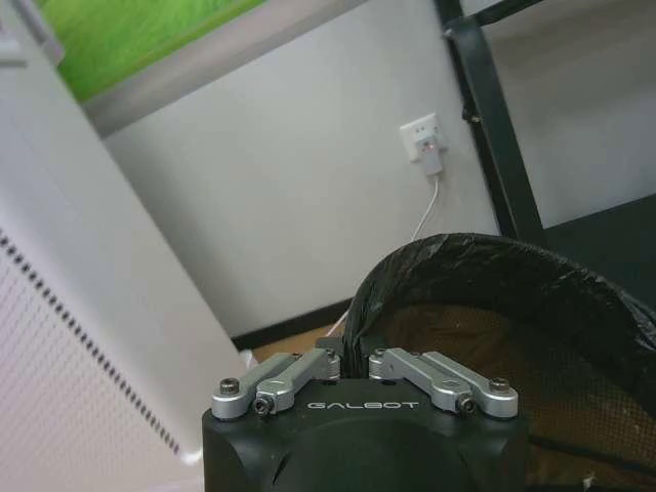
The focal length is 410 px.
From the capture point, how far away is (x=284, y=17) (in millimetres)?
816

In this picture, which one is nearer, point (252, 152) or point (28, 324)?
point (28, 324)

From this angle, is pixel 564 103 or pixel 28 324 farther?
pixel 564 103

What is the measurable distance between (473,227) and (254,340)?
2.244 ft

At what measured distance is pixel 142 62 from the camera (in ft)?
2.850

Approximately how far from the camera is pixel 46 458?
0.700 m

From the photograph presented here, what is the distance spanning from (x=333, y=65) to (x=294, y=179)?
0.269m

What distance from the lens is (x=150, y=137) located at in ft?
3.092

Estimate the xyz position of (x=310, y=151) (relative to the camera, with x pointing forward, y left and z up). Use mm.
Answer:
(935, 44, 236)

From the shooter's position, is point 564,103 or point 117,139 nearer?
point 564,103

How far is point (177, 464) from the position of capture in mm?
686

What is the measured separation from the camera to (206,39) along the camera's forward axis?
2.762 ft

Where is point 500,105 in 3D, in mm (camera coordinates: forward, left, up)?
(618, -266, 229)

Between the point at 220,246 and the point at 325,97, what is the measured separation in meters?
0.462

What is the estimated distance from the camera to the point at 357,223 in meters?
1.007

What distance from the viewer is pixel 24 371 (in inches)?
24.14

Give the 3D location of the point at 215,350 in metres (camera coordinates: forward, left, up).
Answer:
(0.849, 0.240, -0.206)

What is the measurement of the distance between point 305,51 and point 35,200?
1.899 feet

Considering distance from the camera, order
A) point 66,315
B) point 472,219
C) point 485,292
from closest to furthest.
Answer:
point 485,292
point 66,315
point 472,219

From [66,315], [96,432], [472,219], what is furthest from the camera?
[472,219]

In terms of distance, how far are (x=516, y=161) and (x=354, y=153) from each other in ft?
1.269

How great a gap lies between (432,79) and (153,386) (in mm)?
800

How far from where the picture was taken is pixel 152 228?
0.788 metres
